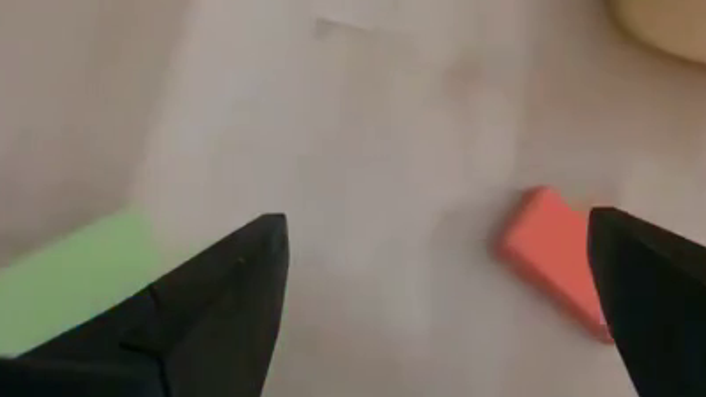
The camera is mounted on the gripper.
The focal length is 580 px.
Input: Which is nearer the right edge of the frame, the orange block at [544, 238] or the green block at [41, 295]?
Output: the orange block
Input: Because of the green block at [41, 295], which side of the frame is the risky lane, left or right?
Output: left
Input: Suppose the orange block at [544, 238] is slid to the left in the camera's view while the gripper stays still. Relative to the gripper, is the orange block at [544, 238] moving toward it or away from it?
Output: toward it
